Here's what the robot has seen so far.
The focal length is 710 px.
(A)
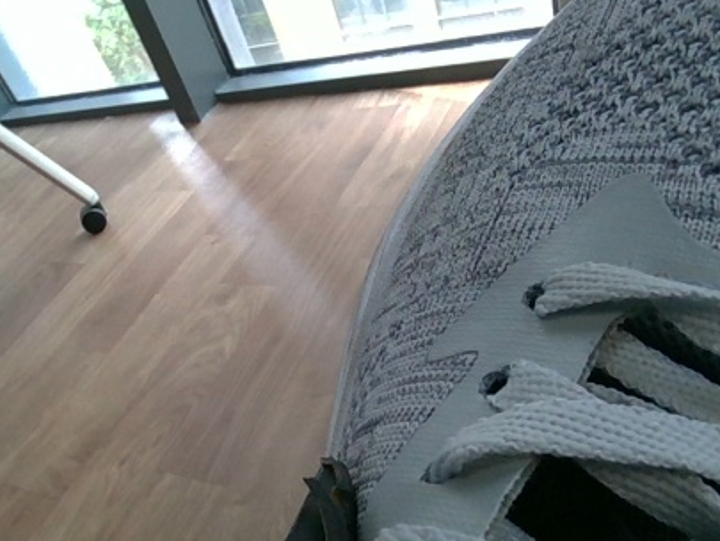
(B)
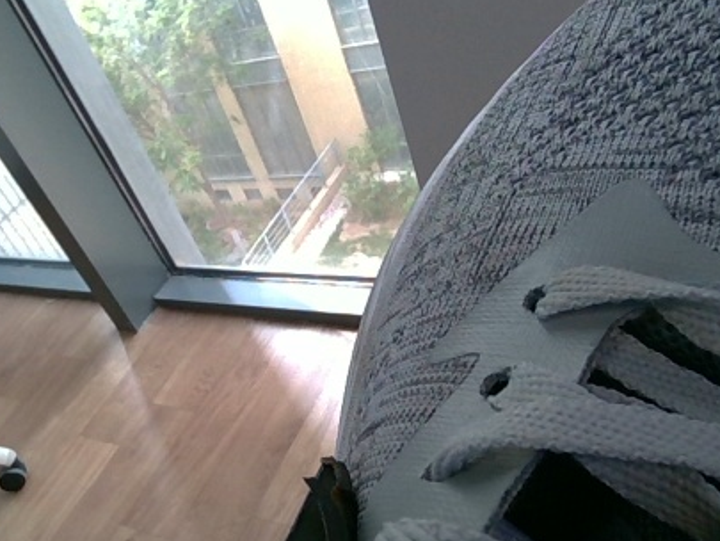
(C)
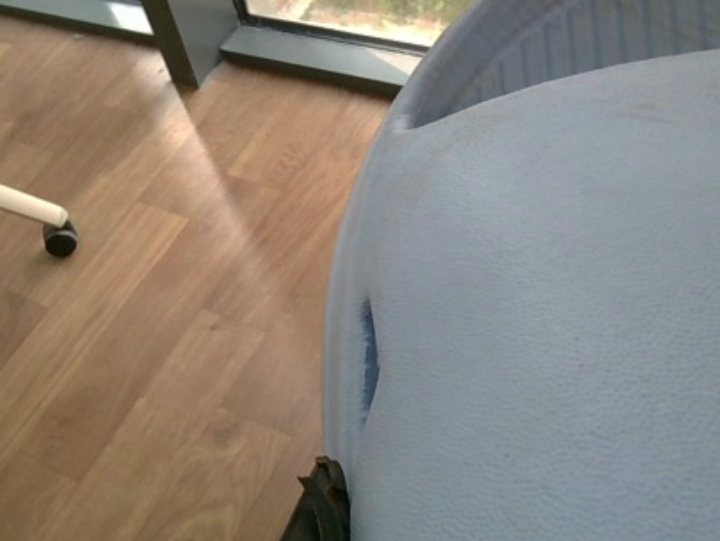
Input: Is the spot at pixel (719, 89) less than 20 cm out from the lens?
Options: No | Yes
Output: Yes
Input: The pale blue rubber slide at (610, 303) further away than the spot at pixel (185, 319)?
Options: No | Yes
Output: No
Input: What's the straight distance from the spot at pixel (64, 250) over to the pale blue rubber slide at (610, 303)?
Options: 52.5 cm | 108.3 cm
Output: 108.3 cm
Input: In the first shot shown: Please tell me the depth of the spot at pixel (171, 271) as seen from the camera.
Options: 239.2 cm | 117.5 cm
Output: 117.5 cm
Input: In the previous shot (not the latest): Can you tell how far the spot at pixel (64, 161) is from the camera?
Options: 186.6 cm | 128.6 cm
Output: 128.6 cm
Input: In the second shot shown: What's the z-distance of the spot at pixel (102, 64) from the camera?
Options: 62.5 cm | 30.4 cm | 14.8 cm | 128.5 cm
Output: 128.5 cm
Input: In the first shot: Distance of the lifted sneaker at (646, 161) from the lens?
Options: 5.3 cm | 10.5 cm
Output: 10.5 cm
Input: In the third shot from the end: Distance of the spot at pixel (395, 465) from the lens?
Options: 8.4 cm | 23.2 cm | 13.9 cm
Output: 8.4 cm
